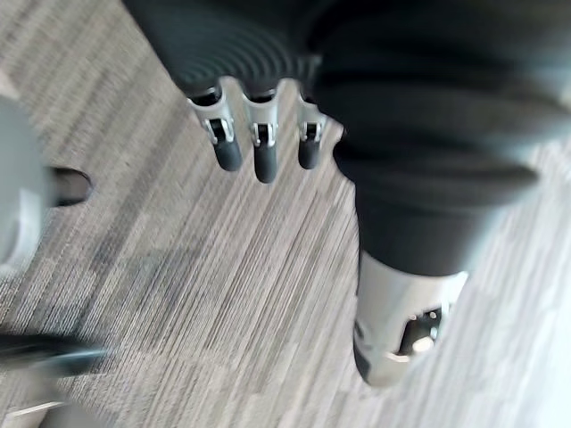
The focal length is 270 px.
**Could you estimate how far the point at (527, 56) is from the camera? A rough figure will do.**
2 in

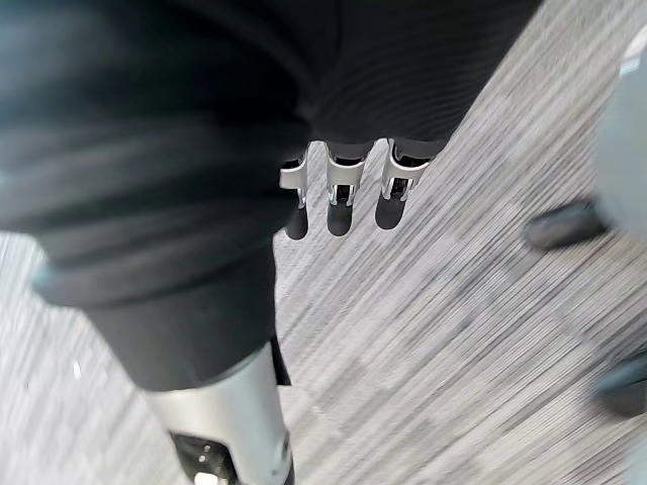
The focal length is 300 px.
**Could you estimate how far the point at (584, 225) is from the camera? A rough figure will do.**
18 in

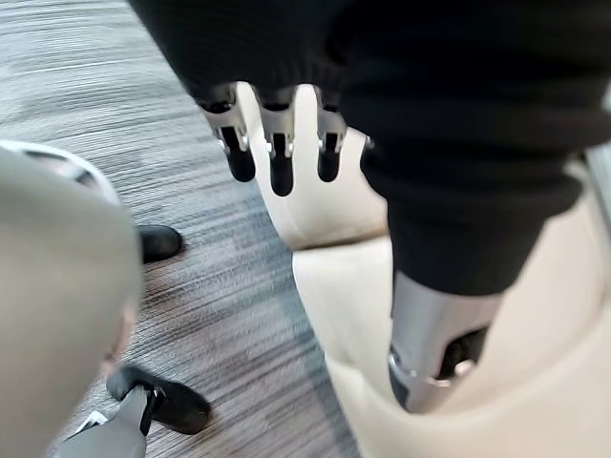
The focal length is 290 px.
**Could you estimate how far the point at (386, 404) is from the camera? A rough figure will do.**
14 in

